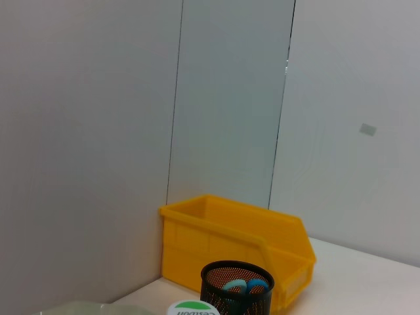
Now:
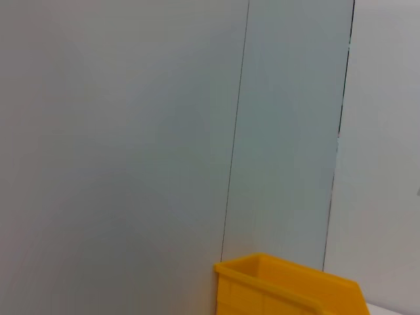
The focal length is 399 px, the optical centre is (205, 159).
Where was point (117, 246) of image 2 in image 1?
[49, 192]
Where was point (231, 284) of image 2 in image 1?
[177, 226]
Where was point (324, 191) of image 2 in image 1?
[270, 131]
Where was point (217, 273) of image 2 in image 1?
[162, 217]
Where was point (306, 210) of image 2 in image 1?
[253, 151]
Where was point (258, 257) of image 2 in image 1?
[204, 198]
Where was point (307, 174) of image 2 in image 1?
[254, 114]
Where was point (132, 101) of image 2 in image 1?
[55, 27]
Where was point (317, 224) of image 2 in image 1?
[263, 164]
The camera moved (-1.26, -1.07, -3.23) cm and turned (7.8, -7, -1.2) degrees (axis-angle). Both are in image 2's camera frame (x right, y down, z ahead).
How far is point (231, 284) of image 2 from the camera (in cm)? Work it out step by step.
Same point in image 1: (177, 226)
Lens distortion: small
Without the rotation = (177, 226) rotated by (-7.8, 7, 1.2) degrees = (224, 283)
Shift in x = 224 - 231 = -7 px, too small to triangulate
Estimated depth ≈ 62.9 cm
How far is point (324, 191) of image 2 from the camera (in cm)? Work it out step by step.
Same point in image 1: (270, 131)
Lens distortion: small
Without the rotation = (270, 131) rotated by (-7.8, 7, 1.2) degrees = (321, 187)
Shift in y = 187 - 191 = -4 px, too small to triangulate
Estimated depth ≈ 93.3 cm
